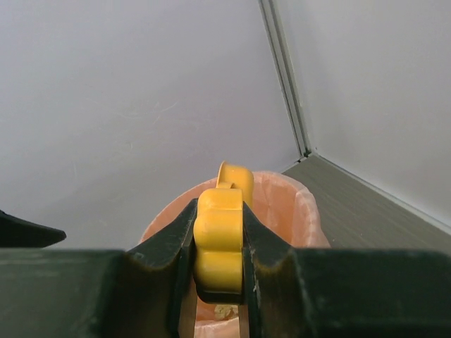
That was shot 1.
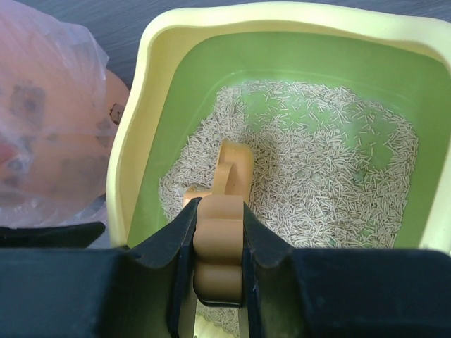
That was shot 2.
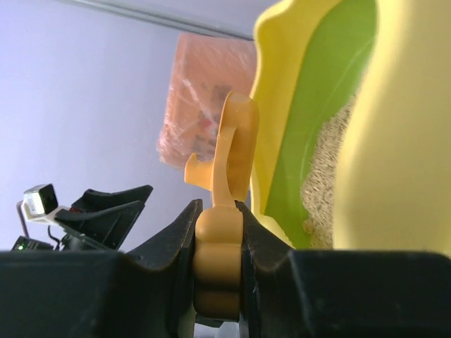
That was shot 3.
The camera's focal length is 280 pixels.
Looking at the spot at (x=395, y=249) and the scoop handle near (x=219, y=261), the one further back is the spot at (x=395, y=249).
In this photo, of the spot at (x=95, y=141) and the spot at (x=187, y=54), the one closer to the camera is the spot at (x=187, y=54).
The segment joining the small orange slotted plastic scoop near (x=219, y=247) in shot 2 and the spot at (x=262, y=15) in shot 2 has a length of 0.153 metres.
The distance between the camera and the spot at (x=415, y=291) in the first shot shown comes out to 0.032 metres.
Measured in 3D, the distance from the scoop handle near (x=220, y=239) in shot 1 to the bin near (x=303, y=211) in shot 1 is 0.244 metres.
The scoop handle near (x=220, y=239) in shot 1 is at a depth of 0.101 metres.
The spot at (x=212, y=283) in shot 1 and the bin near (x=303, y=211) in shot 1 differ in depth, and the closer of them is the spot at (x=212, y=283) in shot 1.
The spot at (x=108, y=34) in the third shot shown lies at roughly 0.860 metres from the camera.
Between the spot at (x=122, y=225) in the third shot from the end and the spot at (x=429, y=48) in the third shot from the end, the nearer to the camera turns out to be the spot at (x=429, y=48) in the third shot from the end.
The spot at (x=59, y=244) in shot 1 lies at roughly 0.716 metres from the camera.
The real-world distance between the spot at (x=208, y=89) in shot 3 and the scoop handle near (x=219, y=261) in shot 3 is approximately 0.360 metres.
